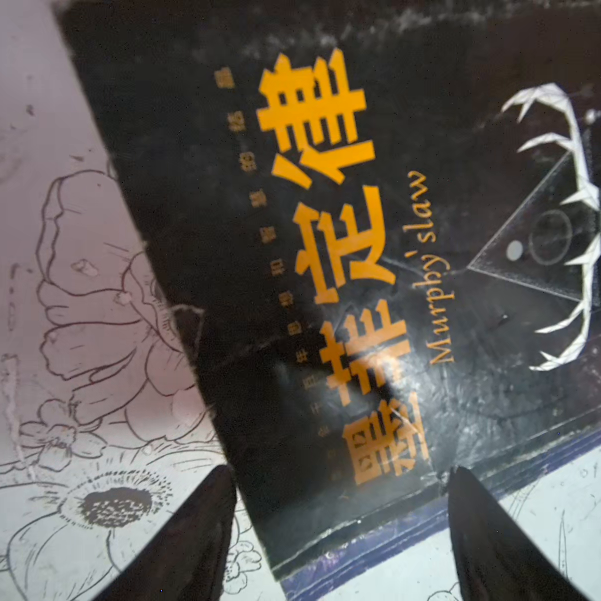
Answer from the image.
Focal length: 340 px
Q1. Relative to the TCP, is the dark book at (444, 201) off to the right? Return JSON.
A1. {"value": true}

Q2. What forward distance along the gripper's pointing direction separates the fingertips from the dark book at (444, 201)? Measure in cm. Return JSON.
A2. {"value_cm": 4}

